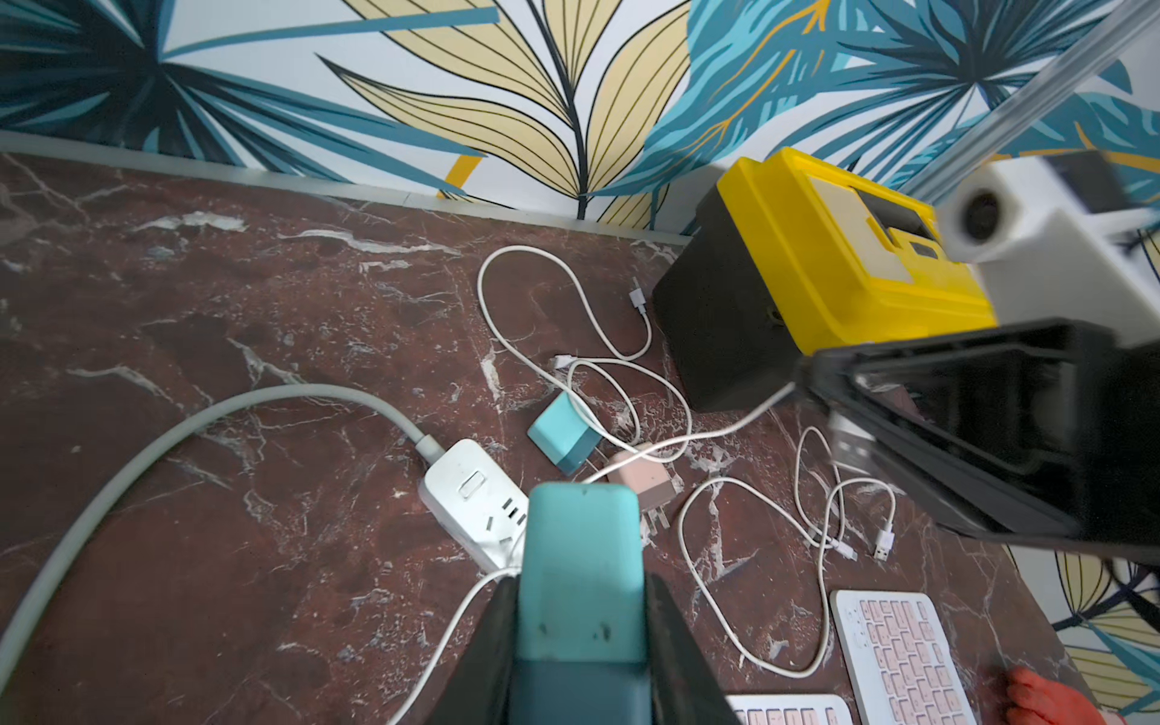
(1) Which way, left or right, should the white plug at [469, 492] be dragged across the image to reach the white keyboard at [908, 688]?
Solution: right
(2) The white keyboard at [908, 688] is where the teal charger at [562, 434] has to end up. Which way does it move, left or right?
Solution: right
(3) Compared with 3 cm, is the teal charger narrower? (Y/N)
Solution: N
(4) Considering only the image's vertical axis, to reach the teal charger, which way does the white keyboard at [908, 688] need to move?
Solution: up
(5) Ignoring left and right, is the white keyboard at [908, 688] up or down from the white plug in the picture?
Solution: down
